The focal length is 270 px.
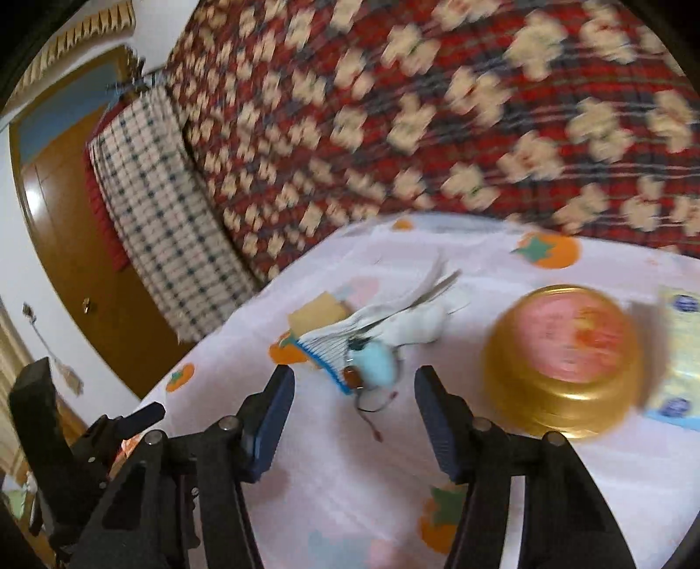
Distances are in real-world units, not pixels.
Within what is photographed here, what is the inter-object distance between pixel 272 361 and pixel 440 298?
20.5 centimetres

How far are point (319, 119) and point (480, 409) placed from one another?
1.499 ft

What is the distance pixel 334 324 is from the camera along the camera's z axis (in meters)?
0.23

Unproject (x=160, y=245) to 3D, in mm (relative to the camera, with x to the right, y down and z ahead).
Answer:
(-689, -202, 765)

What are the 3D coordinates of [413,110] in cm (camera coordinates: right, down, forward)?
(7.7, -24.6, 27.6)

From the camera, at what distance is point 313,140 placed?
1.354 ft

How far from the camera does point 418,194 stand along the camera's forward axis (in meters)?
0.38

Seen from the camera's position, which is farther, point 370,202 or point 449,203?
point 370,202

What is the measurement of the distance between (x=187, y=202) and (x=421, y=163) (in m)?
0.80

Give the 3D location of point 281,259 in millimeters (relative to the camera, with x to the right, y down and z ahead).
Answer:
(-227, -134, 817)

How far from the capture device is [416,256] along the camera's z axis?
14.86 inches

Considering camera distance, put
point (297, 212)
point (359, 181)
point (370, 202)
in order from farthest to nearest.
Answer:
point (297, 212), point (370, 202), point (359, 181)

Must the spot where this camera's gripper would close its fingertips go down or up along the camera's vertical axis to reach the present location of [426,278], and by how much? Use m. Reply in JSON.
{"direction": "up", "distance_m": 0.058}

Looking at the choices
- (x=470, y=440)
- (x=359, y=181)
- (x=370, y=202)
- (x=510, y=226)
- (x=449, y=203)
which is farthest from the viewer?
(x=370, y=202)

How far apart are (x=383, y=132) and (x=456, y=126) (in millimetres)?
110

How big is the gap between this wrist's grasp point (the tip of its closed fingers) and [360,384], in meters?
0.09

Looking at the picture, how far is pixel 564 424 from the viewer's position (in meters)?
0.10

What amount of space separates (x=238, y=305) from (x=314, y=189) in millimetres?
587

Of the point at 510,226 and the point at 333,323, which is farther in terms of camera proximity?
the point at 510,226

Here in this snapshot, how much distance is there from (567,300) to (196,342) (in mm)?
1143

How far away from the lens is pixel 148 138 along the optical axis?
1.961 feet

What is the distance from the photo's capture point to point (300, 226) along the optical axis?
2.263ft

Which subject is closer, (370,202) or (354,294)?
(354,294)

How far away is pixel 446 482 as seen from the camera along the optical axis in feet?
0.43

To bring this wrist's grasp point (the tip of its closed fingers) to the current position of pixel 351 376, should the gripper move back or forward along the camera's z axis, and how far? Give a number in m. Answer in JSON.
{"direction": "forward", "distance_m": 0.085}

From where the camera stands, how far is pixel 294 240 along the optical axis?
737 millimetres

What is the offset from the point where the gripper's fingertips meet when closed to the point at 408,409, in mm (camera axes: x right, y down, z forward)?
(41, 45, 59)
